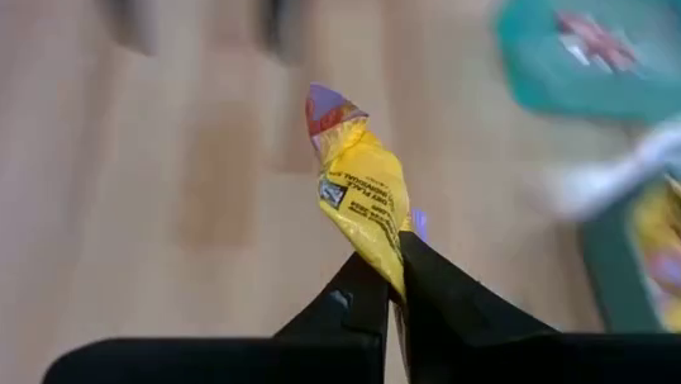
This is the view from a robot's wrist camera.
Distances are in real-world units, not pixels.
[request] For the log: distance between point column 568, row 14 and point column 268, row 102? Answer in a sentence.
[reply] My estimate is 0.291 metres.
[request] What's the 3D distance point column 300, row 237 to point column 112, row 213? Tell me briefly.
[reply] About 0.101 metres apart.
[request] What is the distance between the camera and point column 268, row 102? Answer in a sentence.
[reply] The camera is 0.273 metres from point column 268, row 102.
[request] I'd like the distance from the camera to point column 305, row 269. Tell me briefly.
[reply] Roughly 0.235 metres from the viewpoint.
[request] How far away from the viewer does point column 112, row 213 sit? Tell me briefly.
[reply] Roughly 0.223 metres from the viewpoint.
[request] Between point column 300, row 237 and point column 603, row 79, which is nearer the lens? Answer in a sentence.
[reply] Point column 300, row 237 is the nearer one.
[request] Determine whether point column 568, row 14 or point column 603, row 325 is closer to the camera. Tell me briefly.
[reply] Going with point column 603, row 325.
